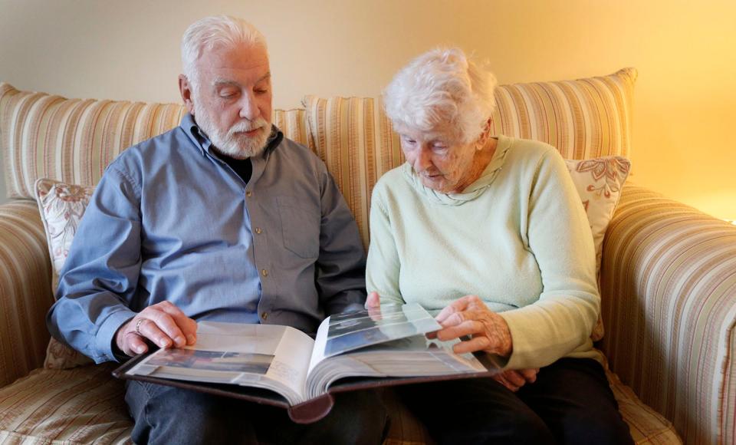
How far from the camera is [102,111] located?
180 cm

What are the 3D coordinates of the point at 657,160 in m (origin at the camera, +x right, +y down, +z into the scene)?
(1.06, -0.23, 2.21)

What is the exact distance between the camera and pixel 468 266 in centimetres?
136

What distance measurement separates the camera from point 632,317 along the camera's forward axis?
138 cm

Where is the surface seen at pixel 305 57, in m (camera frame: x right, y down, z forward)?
(-0.22, -0.58, 2.10)

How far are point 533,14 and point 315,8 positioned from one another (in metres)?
0.76

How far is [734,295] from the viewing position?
3.59ft

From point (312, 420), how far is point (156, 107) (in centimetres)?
125

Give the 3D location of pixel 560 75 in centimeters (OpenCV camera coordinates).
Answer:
(68, -52, 215)

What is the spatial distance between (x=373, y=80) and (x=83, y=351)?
130 cm

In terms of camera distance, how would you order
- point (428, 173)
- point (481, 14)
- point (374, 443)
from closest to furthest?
point (374, 443) → point (428, 173) → point (481, 14)

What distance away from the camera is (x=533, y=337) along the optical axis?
3.70 feet

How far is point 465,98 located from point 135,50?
1.37m

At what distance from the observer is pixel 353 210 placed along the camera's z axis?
68.9 inches

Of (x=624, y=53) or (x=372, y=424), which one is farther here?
(x=624, y=53)

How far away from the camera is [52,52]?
83.7 inches

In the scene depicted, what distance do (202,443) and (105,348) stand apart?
0.34 meters

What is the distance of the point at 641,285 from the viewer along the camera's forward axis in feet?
4.42

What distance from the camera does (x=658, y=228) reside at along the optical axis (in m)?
1.41

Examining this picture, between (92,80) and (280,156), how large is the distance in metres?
0.95

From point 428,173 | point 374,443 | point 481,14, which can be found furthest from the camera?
point 481,14

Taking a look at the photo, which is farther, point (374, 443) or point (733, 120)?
point (733, 120)
